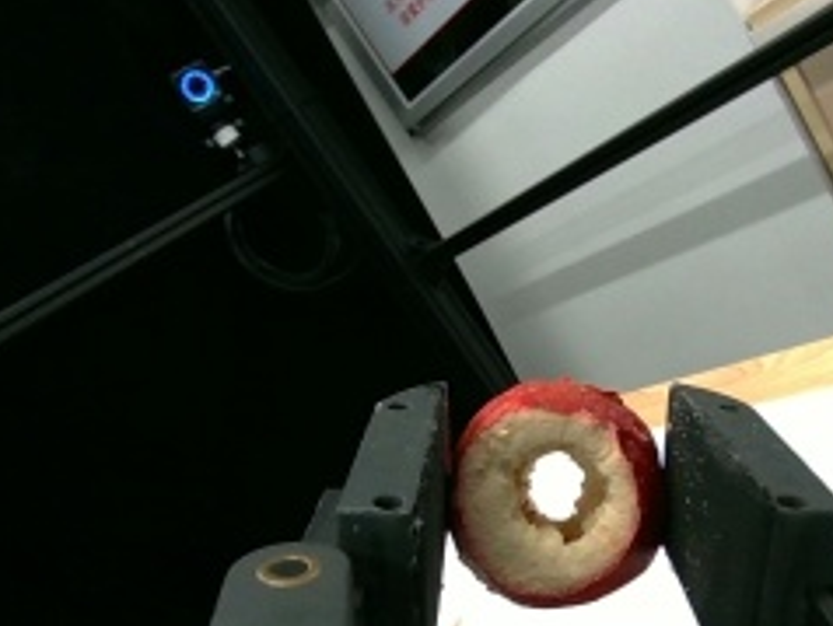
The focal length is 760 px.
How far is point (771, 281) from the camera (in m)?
1.661
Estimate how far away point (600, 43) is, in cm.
153.1
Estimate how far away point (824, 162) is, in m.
1.503
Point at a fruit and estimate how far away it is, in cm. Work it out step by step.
Position in the image: (554, 561)
Edges: (558, 379), (558, 606)
Apparent size = 606 − 379 = 227 px
Actual size ≈ 3.2 cm
Distance from the camera = focal length × actual size / apparent size = 760 × 3.2 / 227 = 10.7 cm
